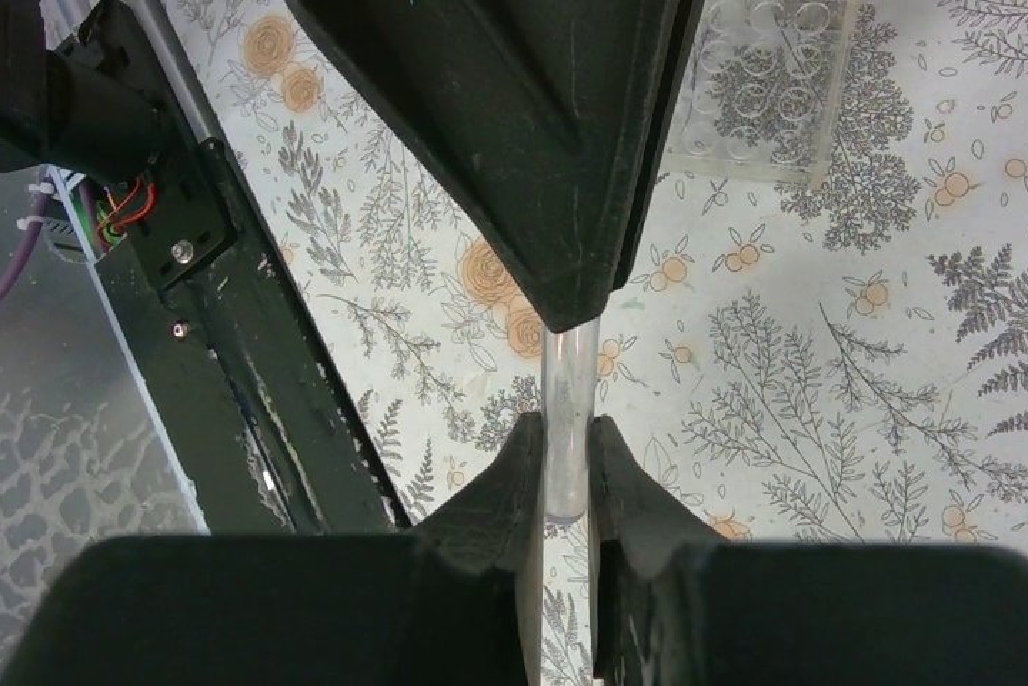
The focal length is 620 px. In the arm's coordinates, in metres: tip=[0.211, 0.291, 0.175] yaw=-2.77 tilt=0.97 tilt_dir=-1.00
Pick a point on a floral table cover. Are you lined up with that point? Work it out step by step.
Floral table cover: at (884, 358)
Spot straight below the gripper: (667, 406)
Offset right in the picture ≈ 0.101 m
Offset up in the picture ≈ 0.022 m
Picture right, in the arm's axes = (cos(yaw), sin(yaw)) = (cos(-2.77), sin(-2.77)) = (-0.932, -0.363)
Picture up, in the arm's axes = (-sin(yaw), cos(yaw)) = (0.363, -0.932)
Move = offset right × picture right + offset up × picture up = 0.101 × (-0.932, -0.363) + 0.022 × (0.363, -0.932) = (-0.086, -0.057) m
Goal = tip + move = (0.211, 0.291) + (-0.086, -0.057) = (0.125, 0.234) m
Length of the move = √((-0.086)² + (-0.057)²) = 0.103 m
Lined up (within 0.02 m)? 0.103 ≥ 0.02, so no
